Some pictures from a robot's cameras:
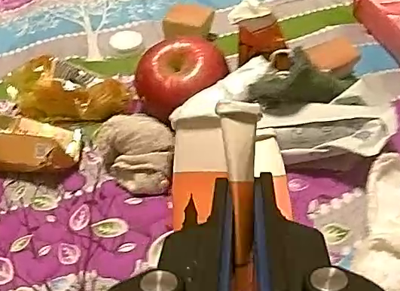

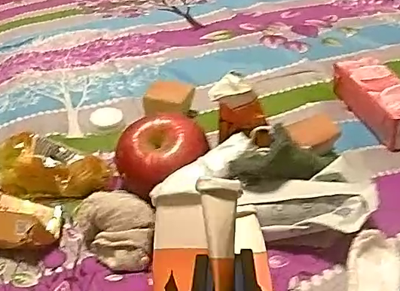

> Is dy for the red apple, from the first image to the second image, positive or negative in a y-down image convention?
positive
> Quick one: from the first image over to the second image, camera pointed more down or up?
up
